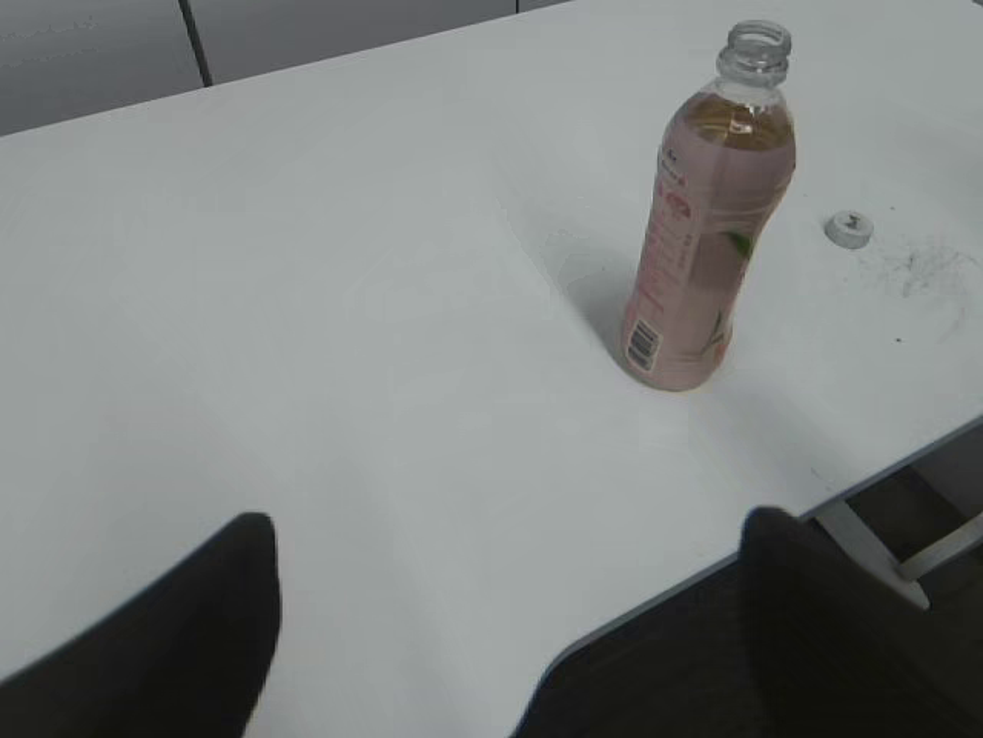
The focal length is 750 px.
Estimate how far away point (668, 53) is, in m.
0.745
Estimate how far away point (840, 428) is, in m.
0.449
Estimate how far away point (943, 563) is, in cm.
127.0
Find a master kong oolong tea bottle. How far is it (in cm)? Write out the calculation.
Position in the image: (699, 245)
Edge pixels: (654, 183), (765, 225)
Size in the image = √((765 − 654)² + (225 − 183)²) = 119 px
Physical size ≈ 5.6 cm
Depth = focal length × physical size / size in the image = 750 × 5.6 / 119 = 35.3 cm
